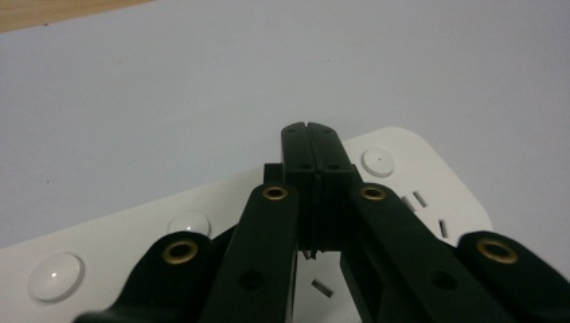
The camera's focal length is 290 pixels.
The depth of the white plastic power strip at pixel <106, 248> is 9.9 cm.
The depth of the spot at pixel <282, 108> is 18.9 cm.
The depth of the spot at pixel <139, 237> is 10.2 cm.
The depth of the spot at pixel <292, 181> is 8.1 cm.
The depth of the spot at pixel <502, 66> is 24.7 cm.
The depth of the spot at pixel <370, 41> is 24.7 cm.
